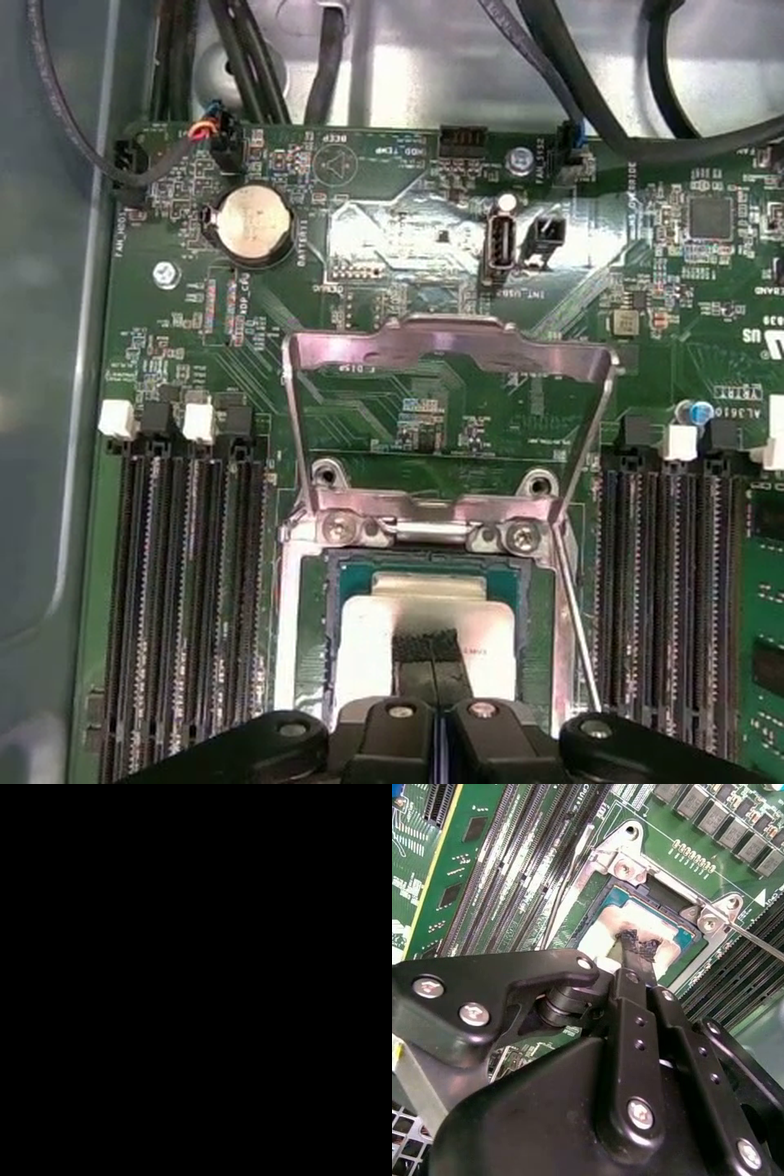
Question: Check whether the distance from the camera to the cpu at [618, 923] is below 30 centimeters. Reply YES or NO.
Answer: YES

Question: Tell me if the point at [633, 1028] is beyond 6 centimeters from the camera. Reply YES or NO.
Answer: YES

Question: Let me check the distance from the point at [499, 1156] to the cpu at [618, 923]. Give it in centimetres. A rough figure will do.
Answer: 11

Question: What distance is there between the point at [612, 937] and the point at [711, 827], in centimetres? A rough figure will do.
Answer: 6

